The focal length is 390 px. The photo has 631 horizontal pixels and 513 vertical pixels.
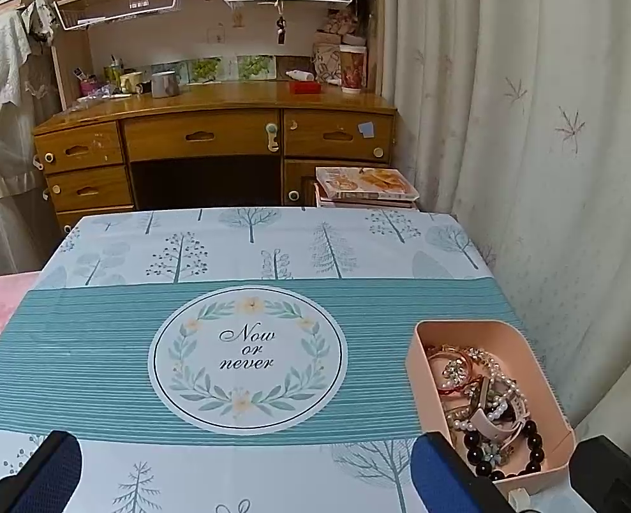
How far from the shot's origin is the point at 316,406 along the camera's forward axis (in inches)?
13.12

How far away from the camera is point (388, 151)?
118.8cm

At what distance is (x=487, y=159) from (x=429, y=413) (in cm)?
55.6

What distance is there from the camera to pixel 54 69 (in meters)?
1.157

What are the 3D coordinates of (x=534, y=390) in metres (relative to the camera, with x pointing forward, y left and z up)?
(0.332, -0.224, -0.119)

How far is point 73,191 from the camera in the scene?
3.794 feet

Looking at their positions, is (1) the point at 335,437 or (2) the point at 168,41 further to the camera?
(2) the point at 168,41

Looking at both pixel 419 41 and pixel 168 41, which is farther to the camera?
pixel 168 41

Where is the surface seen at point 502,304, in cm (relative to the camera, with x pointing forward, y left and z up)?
(47.7, -25.0, -5.2)

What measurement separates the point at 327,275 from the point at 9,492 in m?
0.455

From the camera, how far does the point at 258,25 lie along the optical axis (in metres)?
1.398

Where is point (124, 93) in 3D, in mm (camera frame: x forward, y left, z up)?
(1322, 706, 675)

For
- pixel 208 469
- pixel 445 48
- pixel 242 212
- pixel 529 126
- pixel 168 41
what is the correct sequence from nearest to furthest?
pixel 208 469, pixel 529 126, pixel 242 212, pixel 445 48, pixel 168 41

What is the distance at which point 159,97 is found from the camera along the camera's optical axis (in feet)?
3.969

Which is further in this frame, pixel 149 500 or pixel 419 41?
pixel 419 41

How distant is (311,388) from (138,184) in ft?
3.667

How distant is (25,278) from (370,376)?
72.7 centimetres

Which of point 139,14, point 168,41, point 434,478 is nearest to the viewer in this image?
point 434,478

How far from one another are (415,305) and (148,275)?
1.121 ft

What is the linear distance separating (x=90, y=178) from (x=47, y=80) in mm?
498

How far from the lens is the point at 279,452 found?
0.291 m

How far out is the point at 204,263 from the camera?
0.506 meters

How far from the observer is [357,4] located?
1281 millimetres
